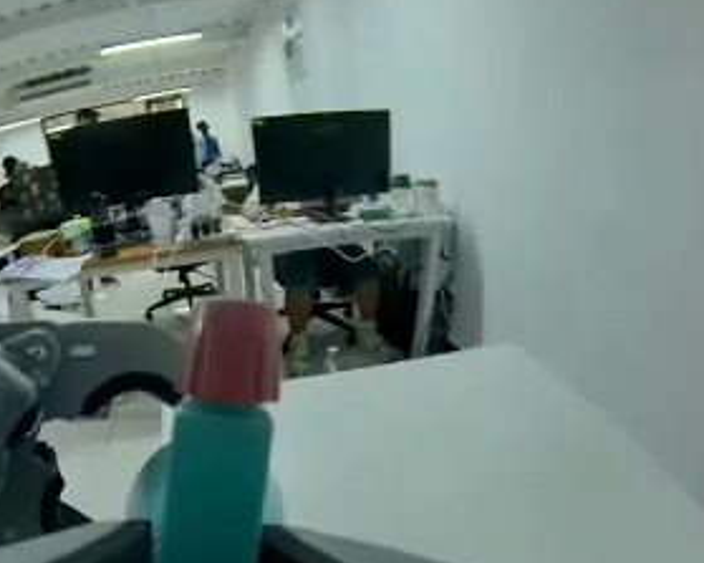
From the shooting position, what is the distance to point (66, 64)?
3538 mm

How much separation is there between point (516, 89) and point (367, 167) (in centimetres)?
63.7

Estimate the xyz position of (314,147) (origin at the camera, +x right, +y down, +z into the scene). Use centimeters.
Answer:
(-13.1, -53.8, 154.4)

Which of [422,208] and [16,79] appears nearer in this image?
[422,208]

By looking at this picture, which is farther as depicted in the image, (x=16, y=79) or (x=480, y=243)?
(x=16, y=79)

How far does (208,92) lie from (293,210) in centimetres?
384.9

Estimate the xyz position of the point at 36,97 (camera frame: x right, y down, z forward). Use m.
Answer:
(-3.748, -2.583, 3.587)

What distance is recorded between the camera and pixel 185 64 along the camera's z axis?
167.04 inches

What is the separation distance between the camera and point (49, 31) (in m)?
2.908

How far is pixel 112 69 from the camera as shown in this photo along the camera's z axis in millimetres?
3869

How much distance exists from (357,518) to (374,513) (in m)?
0.019

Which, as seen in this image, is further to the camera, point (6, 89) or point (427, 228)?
point (6, 89)

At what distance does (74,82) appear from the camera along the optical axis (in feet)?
12.243

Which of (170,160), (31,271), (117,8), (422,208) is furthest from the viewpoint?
(117,8)

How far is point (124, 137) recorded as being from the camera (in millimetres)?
1271

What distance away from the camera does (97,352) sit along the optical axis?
0.114 m

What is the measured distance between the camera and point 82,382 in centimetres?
10.7

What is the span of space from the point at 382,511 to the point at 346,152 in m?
1.461

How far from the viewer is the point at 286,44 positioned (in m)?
2.728

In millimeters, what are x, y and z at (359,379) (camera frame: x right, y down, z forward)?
(15, 140, 554)

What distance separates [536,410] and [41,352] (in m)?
0.578

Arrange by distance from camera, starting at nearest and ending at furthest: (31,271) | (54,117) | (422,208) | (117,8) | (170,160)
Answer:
1. (31,271)
2. (170,160)
3. (422,208)
4. (117,8)
5. (54,117)

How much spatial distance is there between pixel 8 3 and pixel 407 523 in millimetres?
4365
